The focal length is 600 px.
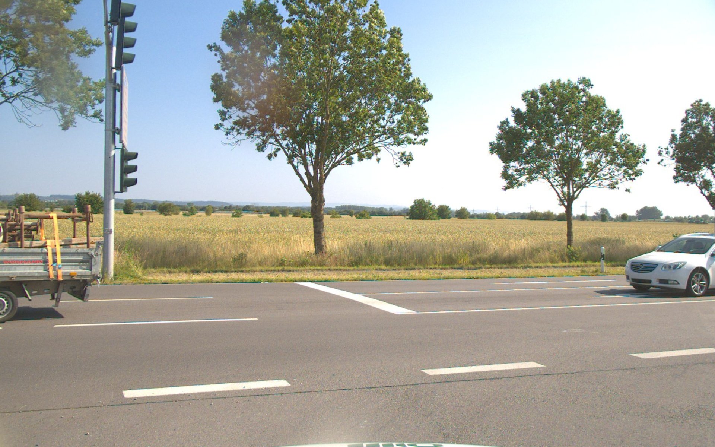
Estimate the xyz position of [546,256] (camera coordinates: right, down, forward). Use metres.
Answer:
(9.95, 1.87, 32.60)

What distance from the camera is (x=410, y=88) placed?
91.6 ft

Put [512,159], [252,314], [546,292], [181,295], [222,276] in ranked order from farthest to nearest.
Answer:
[512,159] → [222,276] → [546,292] → [181,295] → [252,314]

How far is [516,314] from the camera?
11.0 meters

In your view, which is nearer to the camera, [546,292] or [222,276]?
[546,292]

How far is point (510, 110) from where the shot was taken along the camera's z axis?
3250cm

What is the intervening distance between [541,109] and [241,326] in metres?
27.7

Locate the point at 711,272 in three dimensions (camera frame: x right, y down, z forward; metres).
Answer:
(8.66, 1.25, 14.98)

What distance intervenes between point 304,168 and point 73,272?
1824cm

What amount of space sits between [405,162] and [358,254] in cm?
476

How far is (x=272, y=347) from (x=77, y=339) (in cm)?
261

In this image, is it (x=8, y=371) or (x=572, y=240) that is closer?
(x=8, y=371)

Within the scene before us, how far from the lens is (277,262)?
87.6 feet

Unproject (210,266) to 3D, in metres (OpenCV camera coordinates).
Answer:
(-6.46, 1.86, 25.41)

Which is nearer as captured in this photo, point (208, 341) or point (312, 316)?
point (208, 341)

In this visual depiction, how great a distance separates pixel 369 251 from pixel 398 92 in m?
7.13

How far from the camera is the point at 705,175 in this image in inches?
1502

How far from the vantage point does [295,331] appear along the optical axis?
8.78 metres

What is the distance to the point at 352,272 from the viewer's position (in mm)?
23108

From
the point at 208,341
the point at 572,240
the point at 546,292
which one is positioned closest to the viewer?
the point at 208,341

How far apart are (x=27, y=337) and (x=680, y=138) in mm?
40908

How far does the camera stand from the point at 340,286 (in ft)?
53.1

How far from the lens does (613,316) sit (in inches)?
431
